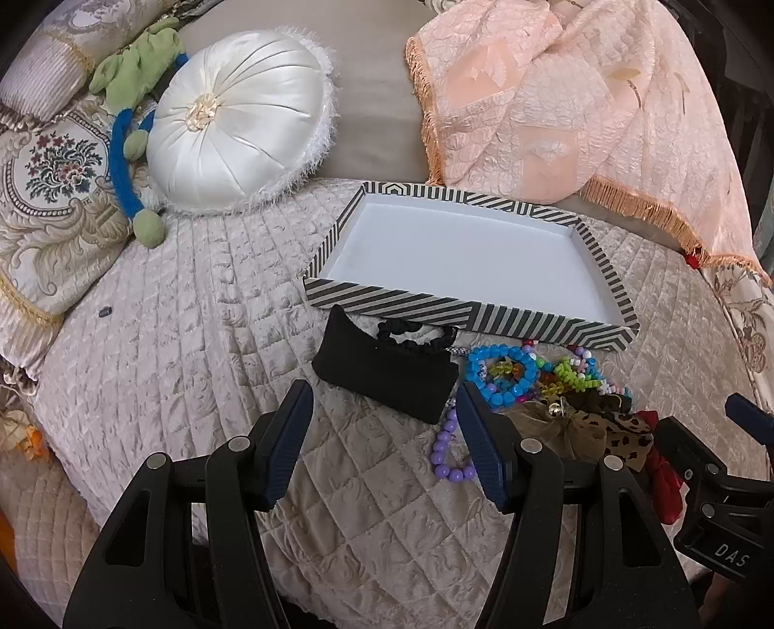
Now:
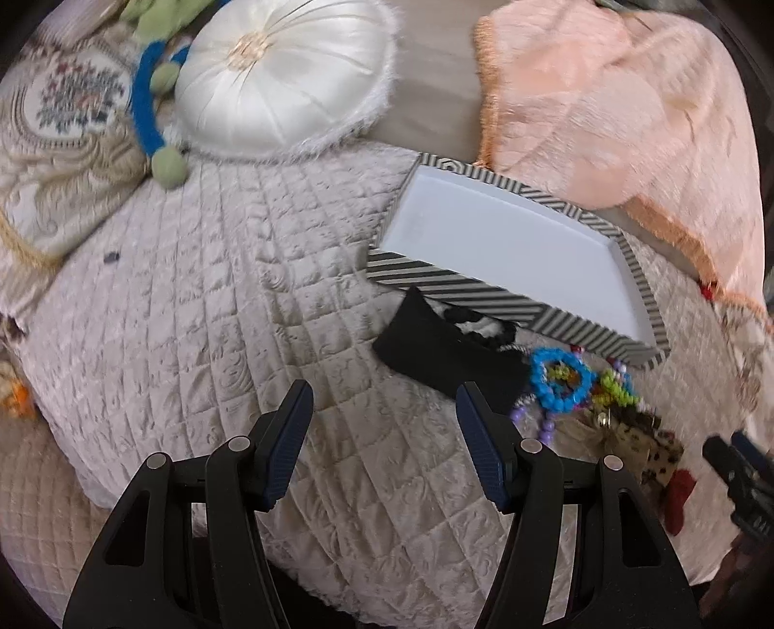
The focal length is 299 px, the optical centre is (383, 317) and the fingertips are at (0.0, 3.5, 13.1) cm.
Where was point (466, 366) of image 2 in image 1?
[394, 373]
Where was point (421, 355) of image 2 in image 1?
[348, 367]
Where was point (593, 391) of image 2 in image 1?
[545, 382]
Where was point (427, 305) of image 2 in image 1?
[350, 321]
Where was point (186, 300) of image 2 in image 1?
[166, 342]
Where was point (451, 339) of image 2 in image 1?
[380, 350]
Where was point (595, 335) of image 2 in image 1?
[551, 325]
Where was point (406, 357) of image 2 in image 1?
[338, 371]
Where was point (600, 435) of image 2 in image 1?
[557, 426]
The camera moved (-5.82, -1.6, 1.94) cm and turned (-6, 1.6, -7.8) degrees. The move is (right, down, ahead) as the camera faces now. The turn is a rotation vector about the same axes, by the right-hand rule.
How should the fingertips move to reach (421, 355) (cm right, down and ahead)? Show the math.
Same point in image 1: (348, 367)
Lens distortion: small
Corrected for the turn = (348, 367) rotated by (6, -1.6, 7.8) degrees = (336, 330)
Disparity in x = 336 - 421 = -85 px
Pixels from centre = 336 - 383 = -47 px
Depth = (focal length × move right - pixels from centre × move ahead) / disparity = (299 × (-5.82) - (-47) × 1.94) / (-85) = (-1740.18 - (-91.18)) / (-85) = -1649 / (-85) = 19.4 cm
Right of the camera = (x - centre x) × depth / focal length = (421 - 383) × 19.4 / 299 = 2.5 cm
Down from the camera = (y - centre y) × depth / focal length = (355 - 317) × 19.4 / 299 = 2.5 cm
Offset = (right, down, depth) - fingertips = (2.5, 2.5, 19.4) - (0.0, 3.5, 13.1) = (2.5, -1.0, 6.3) cm
Between the fingers? no
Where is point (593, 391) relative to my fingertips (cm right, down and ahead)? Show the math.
Same point in image 1: (545, 382)
Lens distortion: too large to triangulate
Depth by eye ≈ 19.7 cm
Right of the camera ≈ 17.4 cm
Down from the camera ≈ 6.2 cm
Offset = (right, down, depth) - fingertips = (17.4, 6.2, 19.7) - (0.0, 3.5, 13.1) = (17.4, 2.7, 6.6) cm
Between the fingers? no
